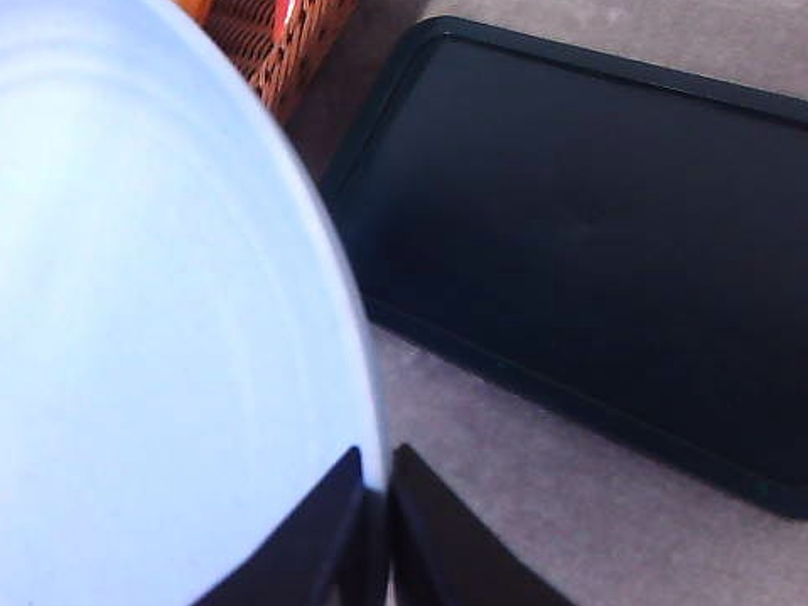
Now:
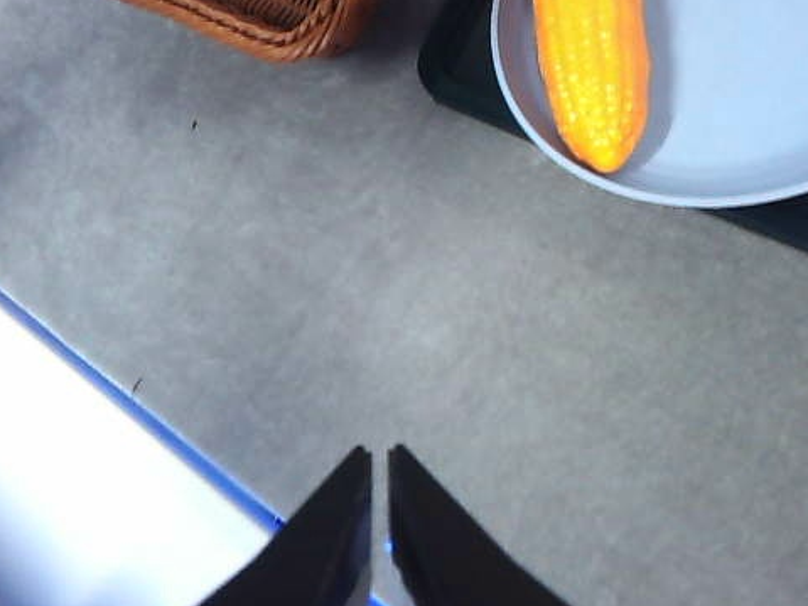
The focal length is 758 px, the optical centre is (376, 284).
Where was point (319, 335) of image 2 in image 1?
hidden
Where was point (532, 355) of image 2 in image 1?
hidden
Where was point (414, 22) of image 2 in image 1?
hidden
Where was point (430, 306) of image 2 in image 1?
hidden
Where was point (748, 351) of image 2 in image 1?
[622, 580]
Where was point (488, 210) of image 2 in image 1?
hidden
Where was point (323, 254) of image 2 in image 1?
hidden
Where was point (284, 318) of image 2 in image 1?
hidden
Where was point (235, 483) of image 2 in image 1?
out of view
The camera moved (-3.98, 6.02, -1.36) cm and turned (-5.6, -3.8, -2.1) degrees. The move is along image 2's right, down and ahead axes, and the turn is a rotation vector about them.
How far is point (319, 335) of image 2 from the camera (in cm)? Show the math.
Same point in image 1: hidden, so can't triangulate
Estimated depth: about 38.5 cm
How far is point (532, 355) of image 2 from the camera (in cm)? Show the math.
Same point in image 1: hidden, so can't triangulate
Estimated depth: about 34.0 cm
